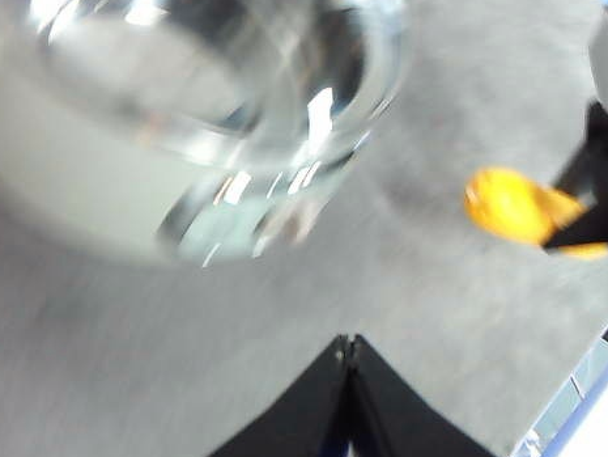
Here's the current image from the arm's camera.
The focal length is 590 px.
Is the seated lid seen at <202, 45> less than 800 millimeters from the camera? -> yes
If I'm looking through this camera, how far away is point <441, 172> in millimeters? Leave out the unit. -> 529
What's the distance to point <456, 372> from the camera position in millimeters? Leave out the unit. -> 443
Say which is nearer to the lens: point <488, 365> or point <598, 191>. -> point <598, 191>
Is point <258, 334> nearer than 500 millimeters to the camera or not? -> yes
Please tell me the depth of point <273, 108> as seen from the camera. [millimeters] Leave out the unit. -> 441
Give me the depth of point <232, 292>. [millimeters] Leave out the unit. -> 392
